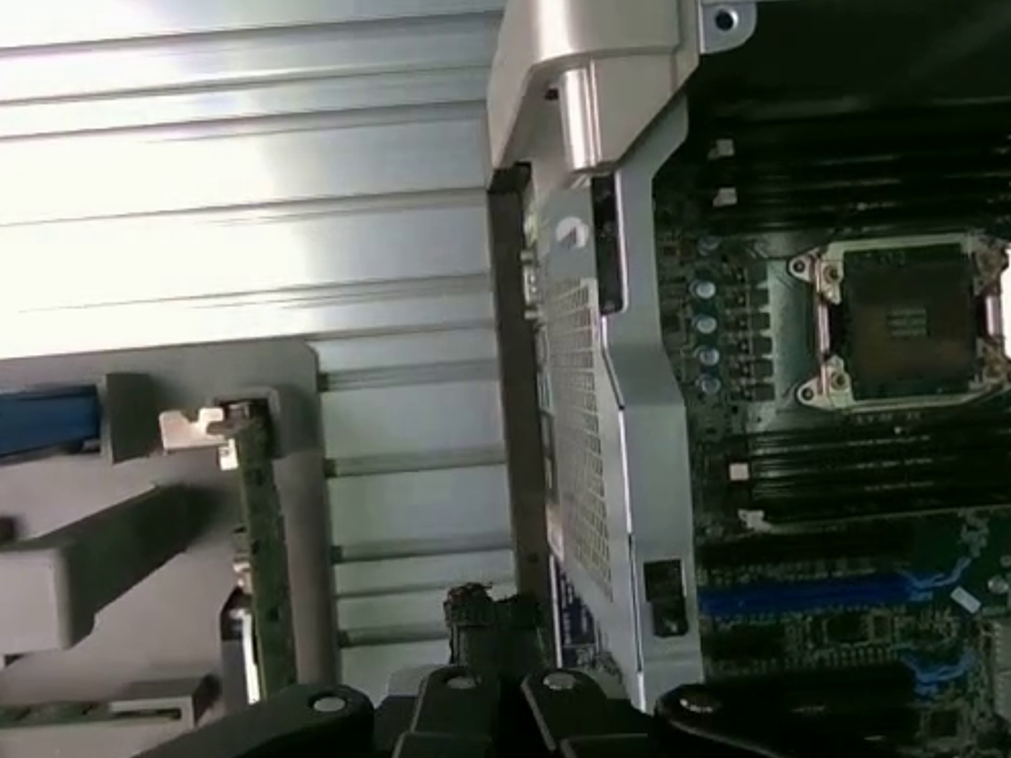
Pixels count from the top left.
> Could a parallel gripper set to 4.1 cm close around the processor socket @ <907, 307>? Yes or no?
No.
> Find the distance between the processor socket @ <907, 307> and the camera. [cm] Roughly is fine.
Around 35 cm.
